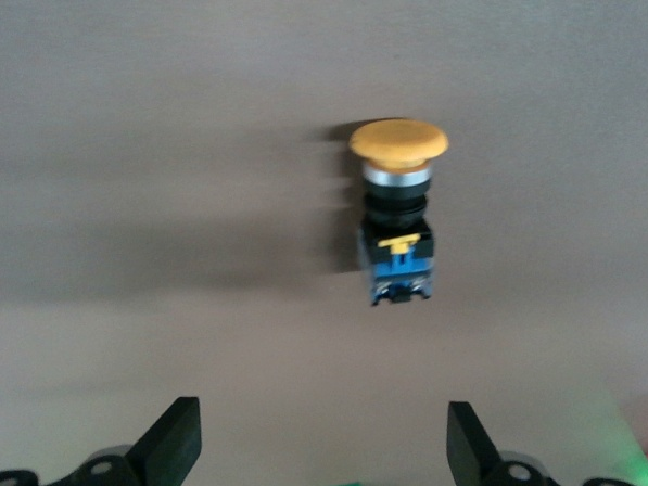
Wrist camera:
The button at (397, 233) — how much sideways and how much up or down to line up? right by 1in, up by 3in
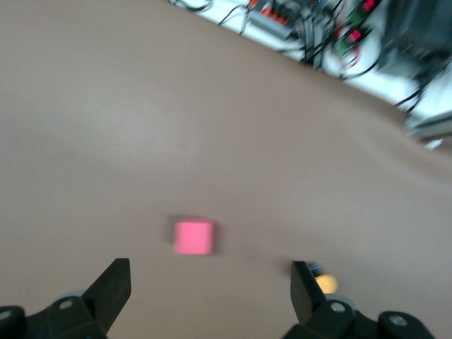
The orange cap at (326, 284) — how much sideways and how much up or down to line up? right by 7in, down by 7in
